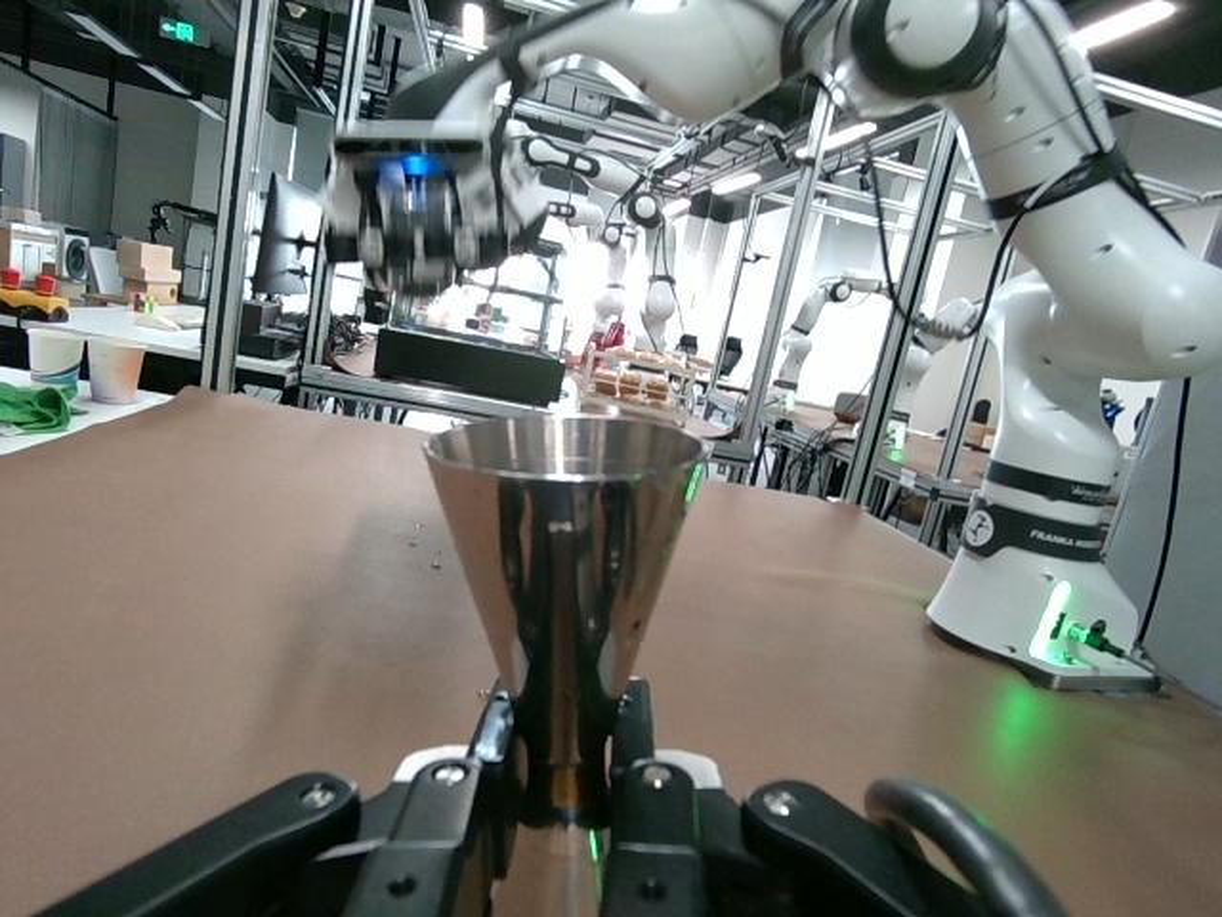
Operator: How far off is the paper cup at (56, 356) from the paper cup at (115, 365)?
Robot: 71 mm
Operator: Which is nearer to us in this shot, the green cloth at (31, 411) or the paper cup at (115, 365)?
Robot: the green cloth
